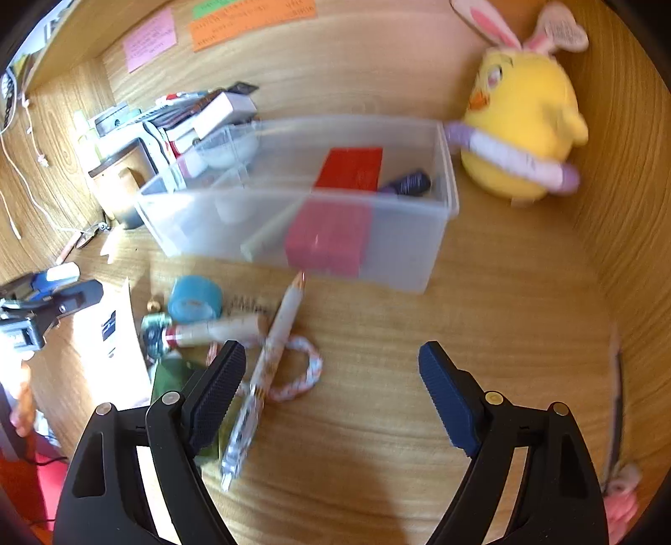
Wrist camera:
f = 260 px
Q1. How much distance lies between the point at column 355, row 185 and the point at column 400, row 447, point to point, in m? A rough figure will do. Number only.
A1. 0.19

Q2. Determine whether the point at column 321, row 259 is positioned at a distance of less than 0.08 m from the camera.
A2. nope

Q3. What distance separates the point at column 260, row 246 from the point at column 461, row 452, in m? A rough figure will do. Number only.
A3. 0.19

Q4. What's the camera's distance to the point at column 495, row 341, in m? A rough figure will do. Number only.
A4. 0.14

